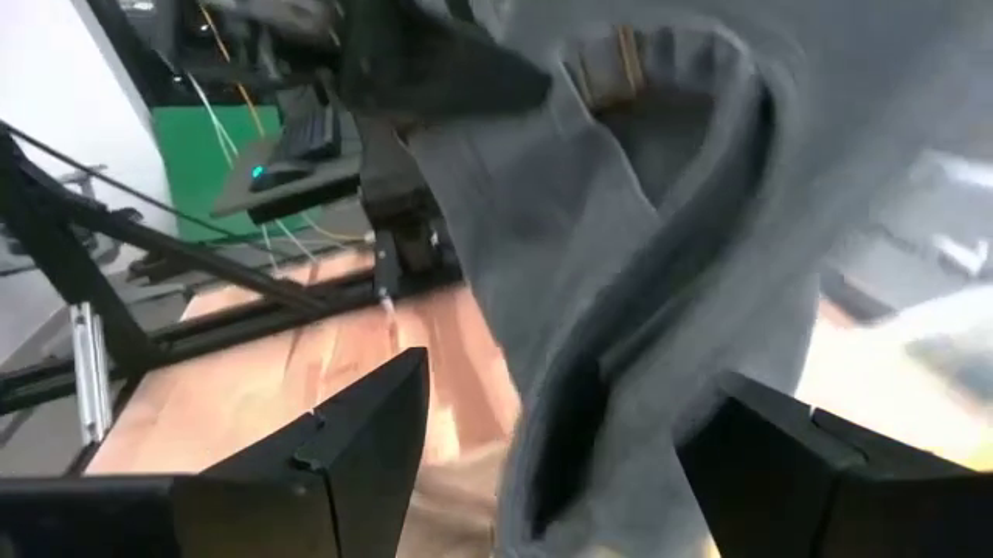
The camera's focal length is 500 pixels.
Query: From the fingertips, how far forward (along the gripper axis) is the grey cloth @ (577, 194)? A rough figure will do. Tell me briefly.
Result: Around 3 inches forward.
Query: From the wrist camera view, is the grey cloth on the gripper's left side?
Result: No.
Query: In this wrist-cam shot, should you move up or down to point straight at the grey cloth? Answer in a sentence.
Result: The gripper should go up.
